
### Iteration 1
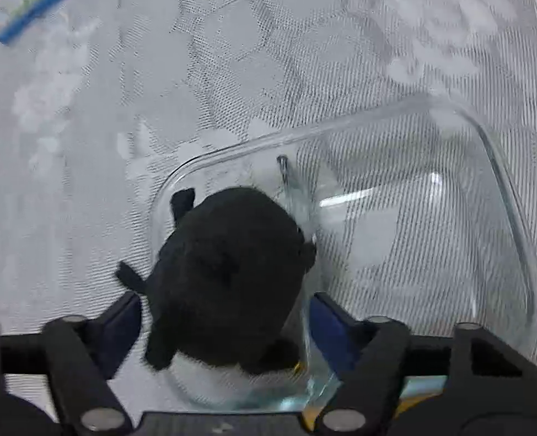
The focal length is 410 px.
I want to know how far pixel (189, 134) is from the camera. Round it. 12 in

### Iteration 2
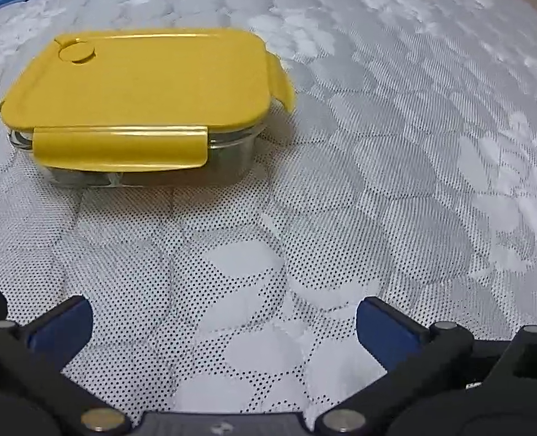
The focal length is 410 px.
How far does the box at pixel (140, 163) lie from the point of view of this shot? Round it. 10 in
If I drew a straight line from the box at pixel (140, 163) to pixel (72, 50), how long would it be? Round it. 6 in
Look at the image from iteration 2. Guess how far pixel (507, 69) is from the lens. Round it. 18 in
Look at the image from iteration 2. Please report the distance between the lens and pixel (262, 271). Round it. 10 in
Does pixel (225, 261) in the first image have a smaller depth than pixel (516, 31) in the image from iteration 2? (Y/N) Y
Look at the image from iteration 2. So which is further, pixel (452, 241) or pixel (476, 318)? pixel (452, 241)
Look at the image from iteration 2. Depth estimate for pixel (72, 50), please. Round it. 12 in
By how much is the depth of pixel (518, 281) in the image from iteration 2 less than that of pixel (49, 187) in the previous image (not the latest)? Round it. 3 in
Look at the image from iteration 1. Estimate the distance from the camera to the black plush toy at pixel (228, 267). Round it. 6 in
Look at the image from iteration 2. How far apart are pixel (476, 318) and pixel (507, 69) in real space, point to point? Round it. 15 in
